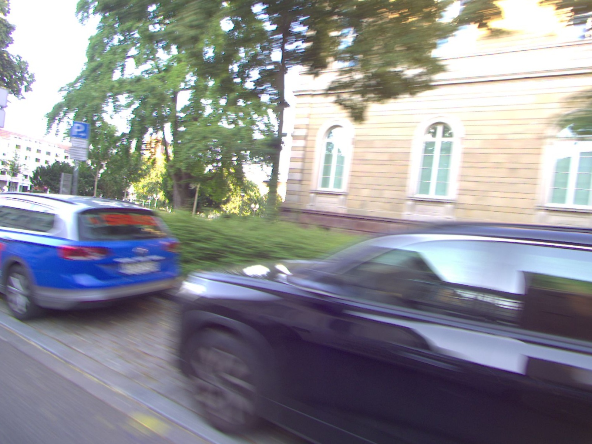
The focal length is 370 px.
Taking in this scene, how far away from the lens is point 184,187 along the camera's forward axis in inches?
700

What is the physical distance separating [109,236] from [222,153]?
8352mm

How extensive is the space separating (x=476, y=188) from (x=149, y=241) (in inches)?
567

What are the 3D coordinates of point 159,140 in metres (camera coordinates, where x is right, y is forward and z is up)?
(-6.51, 17.69, 3.74)

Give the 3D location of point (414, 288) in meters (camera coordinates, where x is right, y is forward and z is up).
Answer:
(1.10, 3.33, -0.59)

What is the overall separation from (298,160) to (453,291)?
1723cm

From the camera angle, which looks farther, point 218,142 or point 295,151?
point 295,151

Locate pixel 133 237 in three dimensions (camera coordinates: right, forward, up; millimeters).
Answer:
(-2010, 4572, -189)

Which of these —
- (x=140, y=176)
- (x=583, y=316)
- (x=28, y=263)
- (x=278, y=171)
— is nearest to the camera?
(x=583, y=316)

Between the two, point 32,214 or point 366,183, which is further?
point 366,183

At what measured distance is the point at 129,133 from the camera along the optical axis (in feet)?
49.9

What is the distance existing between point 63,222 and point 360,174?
15249mm

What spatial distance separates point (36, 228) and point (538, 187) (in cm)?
1603

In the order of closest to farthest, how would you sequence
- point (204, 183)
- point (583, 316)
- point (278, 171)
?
1. point (583, 316)
2. point (278, 171)
3. point (204, 183)

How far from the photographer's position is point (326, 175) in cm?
2312

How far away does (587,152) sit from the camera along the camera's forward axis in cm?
379

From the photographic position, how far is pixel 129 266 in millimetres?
4465

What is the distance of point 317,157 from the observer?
19403 mm

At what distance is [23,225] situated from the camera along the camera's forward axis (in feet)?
15.1

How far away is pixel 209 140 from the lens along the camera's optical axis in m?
13.4

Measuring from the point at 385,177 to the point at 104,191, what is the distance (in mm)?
38646

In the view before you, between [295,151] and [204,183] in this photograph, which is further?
[295,151]

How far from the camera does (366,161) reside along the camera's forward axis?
1802 cm
